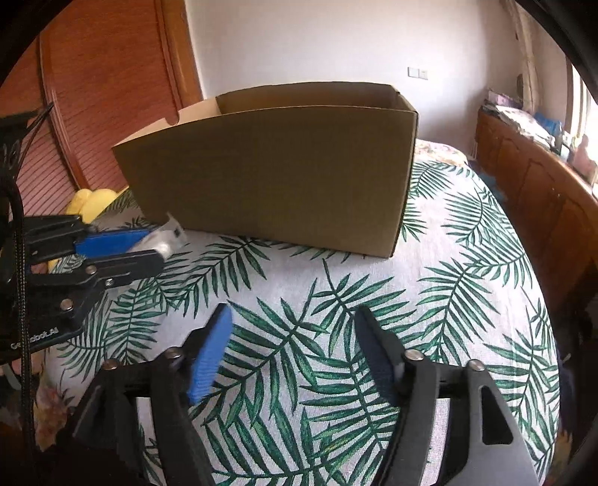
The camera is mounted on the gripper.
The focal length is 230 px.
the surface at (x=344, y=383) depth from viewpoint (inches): 4.7
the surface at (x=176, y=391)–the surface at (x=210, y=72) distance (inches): 95.8
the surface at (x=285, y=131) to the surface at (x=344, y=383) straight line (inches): 6.3
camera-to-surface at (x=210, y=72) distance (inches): 63.7
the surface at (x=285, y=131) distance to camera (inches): 5.2
